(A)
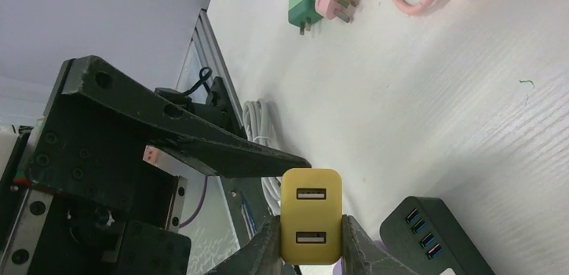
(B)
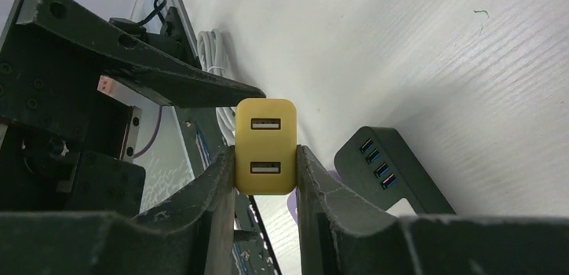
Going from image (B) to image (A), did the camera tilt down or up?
up
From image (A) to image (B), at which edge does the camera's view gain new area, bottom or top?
bottom
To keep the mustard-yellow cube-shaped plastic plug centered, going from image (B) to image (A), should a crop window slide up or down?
down
